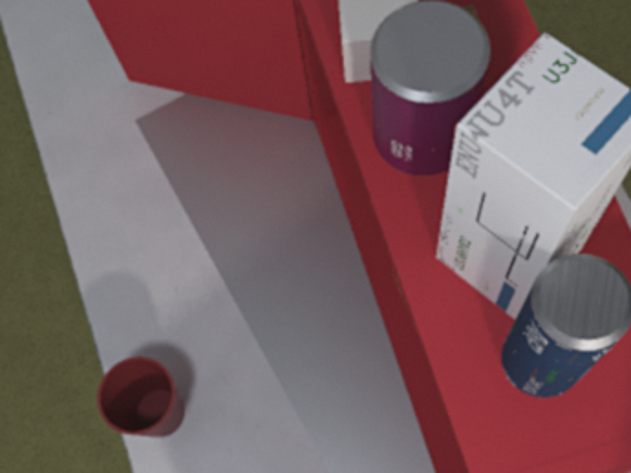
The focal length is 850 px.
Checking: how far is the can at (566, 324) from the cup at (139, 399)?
Somewhere around 495mm.
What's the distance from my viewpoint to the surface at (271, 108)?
I'd say 919mm.
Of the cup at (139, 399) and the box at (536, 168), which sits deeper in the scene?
Farther: the cup
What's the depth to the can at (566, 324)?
That's 437mm.
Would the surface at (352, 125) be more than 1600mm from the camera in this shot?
No
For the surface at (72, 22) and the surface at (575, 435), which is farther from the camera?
The surface at (72, 22) is more distant.
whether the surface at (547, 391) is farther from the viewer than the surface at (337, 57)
No
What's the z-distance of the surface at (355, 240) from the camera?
Estimated at 858mm.
